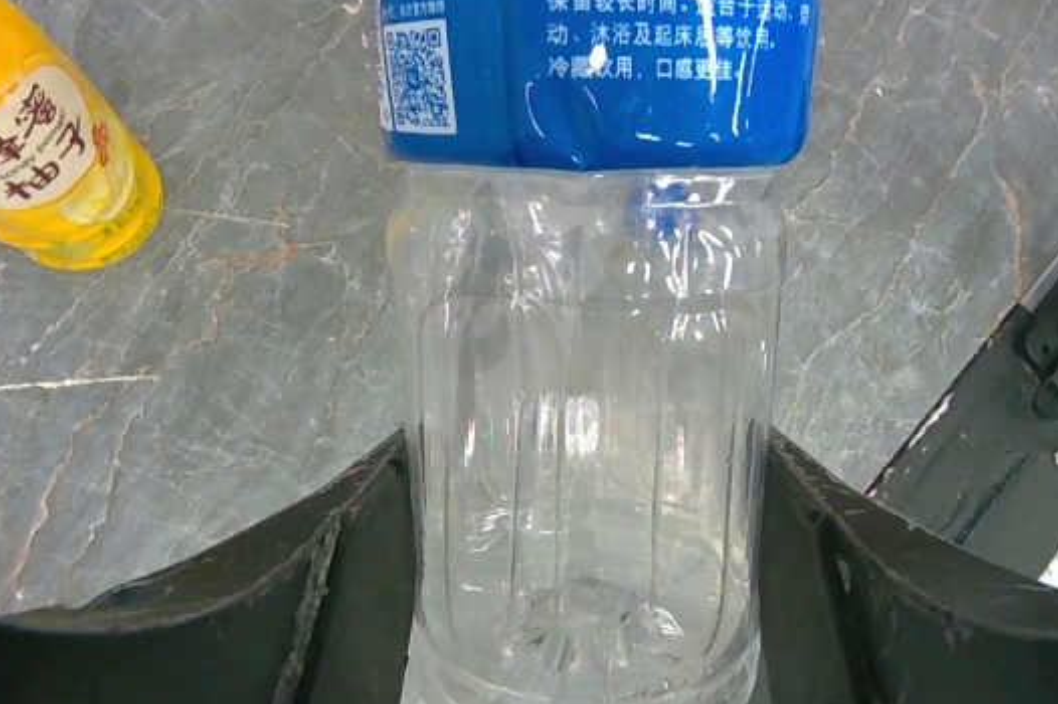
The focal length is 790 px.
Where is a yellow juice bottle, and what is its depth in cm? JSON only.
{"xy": [49, 176], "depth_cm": 25.8}
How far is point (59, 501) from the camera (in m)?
0.332
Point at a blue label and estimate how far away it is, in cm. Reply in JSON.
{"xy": [594, 11], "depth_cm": 9.0}
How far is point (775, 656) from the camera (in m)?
0.122
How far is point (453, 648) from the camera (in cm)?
12.2
